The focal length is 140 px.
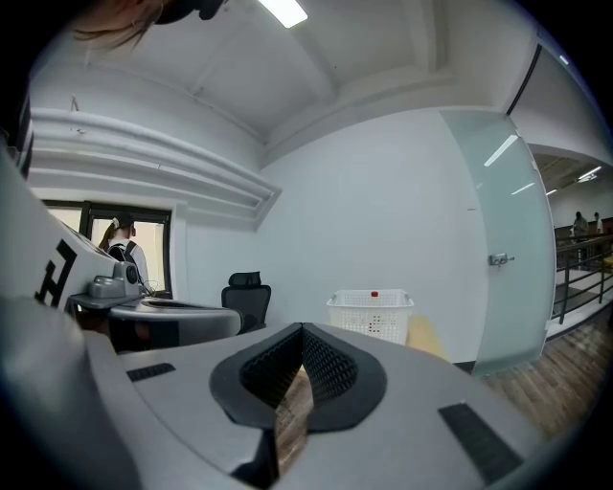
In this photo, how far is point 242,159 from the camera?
167.3 cm

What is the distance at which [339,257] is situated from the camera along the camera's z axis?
51.80 inches

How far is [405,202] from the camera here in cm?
102.4

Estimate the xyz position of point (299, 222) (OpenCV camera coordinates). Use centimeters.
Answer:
(-6.9, -28.8, 154.2)

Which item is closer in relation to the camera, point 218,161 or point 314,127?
point 218,161

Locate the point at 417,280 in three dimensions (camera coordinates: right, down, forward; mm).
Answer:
(886, 252, 972)

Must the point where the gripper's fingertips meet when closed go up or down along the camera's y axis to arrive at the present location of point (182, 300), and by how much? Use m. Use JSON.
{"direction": "down", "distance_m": 0.394}

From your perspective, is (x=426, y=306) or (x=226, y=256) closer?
(x=426, y=306)

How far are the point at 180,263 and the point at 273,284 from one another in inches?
40.45

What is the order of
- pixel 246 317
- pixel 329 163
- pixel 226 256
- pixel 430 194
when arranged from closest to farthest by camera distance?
1. pixel 430 194
2. pixel 246 317
3. pixel 329 163
4. pixel 226 256

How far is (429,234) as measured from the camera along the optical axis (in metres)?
0.93

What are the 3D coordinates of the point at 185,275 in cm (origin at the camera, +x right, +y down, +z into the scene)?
(-108.6, 23.4, 107.8)

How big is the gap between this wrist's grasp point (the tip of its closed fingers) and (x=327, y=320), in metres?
1.43

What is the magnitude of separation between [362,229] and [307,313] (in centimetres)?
102.0

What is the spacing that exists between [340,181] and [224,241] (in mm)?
1391

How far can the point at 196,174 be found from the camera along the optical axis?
3.599ft

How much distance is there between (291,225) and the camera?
1.59 meters

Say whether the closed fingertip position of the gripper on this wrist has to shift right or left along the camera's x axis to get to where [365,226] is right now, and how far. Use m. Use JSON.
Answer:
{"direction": "right", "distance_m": 0.527}

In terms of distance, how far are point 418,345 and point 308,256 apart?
1.17 m

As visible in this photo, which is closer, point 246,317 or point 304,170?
point 246,317

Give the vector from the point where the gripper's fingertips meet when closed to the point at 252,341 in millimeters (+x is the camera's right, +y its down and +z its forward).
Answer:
(-27, 5, -27)

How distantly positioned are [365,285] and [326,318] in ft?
1.71

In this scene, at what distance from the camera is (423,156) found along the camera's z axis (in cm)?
91.5

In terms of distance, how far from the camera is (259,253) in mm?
1841

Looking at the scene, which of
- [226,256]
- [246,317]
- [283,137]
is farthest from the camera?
[283,137]

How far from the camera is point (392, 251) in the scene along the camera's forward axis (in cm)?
108.4

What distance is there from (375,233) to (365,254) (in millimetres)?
194
